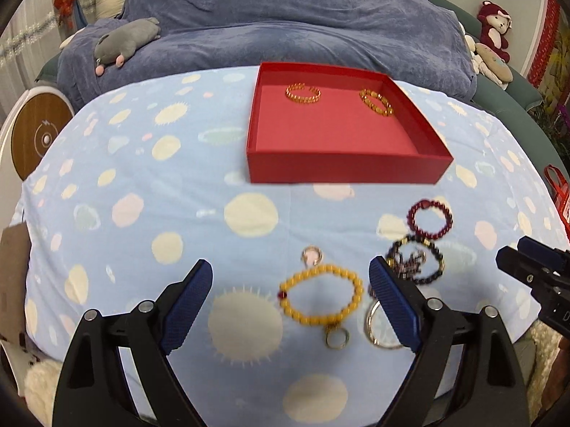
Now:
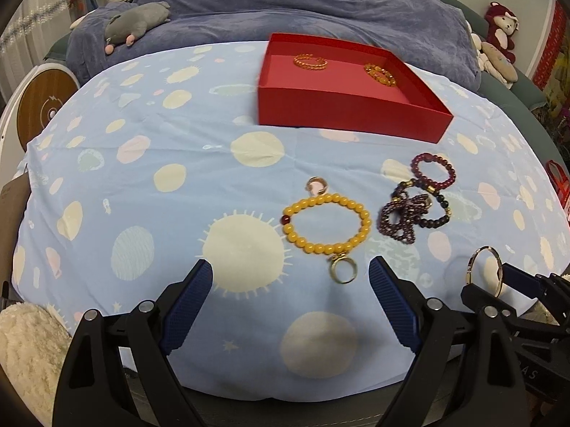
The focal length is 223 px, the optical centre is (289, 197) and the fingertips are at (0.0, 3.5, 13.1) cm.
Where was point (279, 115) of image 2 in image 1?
[271, 174]
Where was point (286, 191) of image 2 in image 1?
[282, 263]
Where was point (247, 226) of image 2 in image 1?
[246, 302]
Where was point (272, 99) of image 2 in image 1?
[263, 162]
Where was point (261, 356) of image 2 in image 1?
[266, 410]
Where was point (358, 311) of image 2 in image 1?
[349, 371]
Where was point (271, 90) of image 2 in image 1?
[261, 154]
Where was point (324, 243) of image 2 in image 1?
[319, 315]
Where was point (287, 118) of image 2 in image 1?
[279, 175]
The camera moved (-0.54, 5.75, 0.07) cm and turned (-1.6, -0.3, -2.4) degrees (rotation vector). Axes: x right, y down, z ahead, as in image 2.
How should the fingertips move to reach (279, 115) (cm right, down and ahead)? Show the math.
Same point in image 1: (271, 174)
Lens distortion: too large to triangulate
Depth by eye ≈ 22.4 cm
Right of the camera ≈ -1.0 cm
Down from the camera ≈ -8.7 cm
From the fingertips = (right, down, depth) - fingertips = (-1.0, -8.7, 22.4) - (0.0, 3.5, 13.1) = (-1.0, -12.2, 9.3) cm
Would the fingertips close on that exact spot? no
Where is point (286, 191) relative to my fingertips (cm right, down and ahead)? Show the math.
Same point in image 1: (282, 263)
Lens distortion: small
Corrected for the turn = (282, 263) rotated by (1.6, 0.3, 2.4) degrees = (281, 256)
Shift in y = 256 - 191 = 65 px
Pixels from centre = 256 - 197 = 59 px
Depth = (focal length * move down - pixels from centre * move ahead) / shift = (223 * 5.75 - 59 * 0.07) / 65 = (1282.25 - 4.13) / 65 = 1278.12 / 65 = 19.7 cm
Right of the camera = (x - centre x) * depth / focal length = (286 - 289) * 19.7 / 223 = -0.3 cm
Down from the camera = (y - centre y) * depth / focal length = (191 - 197) * 19.7 / 223 = -0.5 cm
From the fingertips = (right, down, depth) - fingertips = (-0.3, -0.5, 19.7) - (0.0, 3.5, 13.1) = (-0.3, -4.0, 6.6) cm
Would the fingertips close on that exact spot? no
